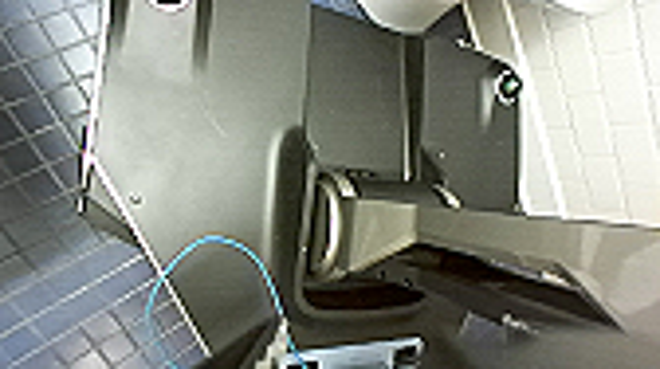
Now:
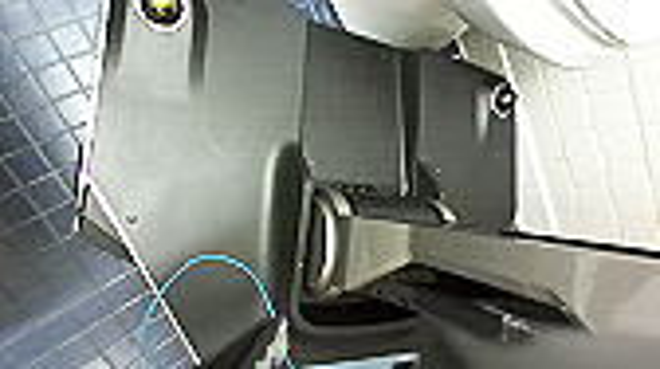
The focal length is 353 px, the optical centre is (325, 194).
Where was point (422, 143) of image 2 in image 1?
[426, 128]
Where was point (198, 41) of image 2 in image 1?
[202, 21]
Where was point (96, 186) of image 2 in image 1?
[100, 166]
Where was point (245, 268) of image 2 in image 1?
[249, 252]
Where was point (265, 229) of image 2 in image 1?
[269, 212]
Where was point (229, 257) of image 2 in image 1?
[234, 240]
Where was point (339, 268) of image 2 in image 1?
[343, 249]
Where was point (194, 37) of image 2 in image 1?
[198, 17]
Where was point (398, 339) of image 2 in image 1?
[404, 323]
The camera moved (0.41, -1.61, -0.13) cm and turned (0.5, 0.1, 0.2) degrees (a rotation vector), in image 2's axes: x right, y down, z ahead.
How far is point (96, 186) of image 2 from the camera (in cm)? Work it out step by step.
Same point in image 1: (100, 166)
Lens distortion: small
Corrected for the turn = (100, 166) rotated by (-0.5, -0.1, -0.2) degrees = (99, 170)
Shift in y = 170 − 186 = -16 px
Pixels from centre = 170 − 194 = -24 px
Depth = (focal length × move down − pixels from centre × move ahead) / shift = (353 × (-1.61) − (-24) × (-0.13)) / (-16) = (-568.33 − 3.12) / (-16) = -571.45 / (-16) = 35.7 cm
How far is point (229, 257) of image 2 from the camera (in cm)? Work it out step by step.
Same point in image 1: (234, 240)
Lens distortion: small
Corrected for the turn = (234, 240) rotated by (-0.5, -0.1, -0.2) degrees = (233, 243)
Shift in y = 243 − 257 = -14 px
Pixels from centre = 243 − 194 = 49 px
Depth = (focal length × move down − pixels from centre × move ahead) / shift = (353 × (-1.61) − 49 × (-0.13)) / (-14) = (-568.33 − (-6.37)) / (-14) = -561.96 / (-14) = 40.1 cm
